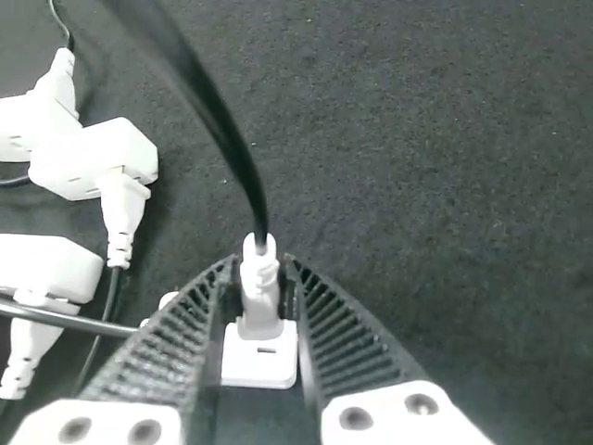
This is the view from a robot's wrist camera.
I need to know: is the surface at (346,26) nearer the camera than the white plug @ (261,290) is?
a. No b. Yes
a. No

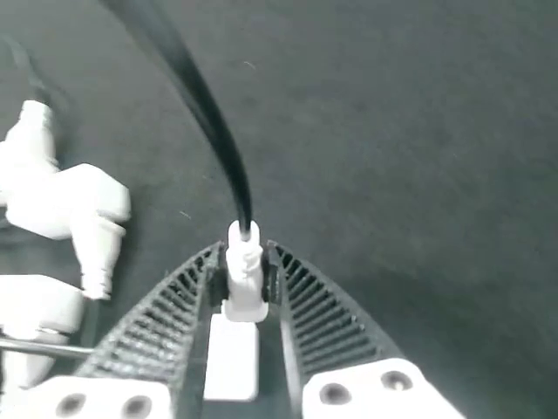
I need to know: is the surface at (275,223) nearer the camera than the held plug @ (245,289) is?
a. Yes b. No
b. No

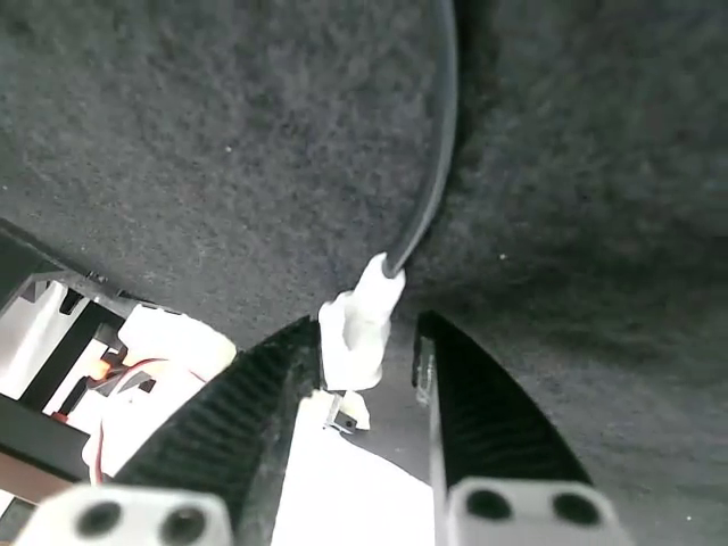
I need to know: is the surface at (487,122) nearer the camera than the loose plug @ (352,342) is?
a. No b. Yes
b. Yes

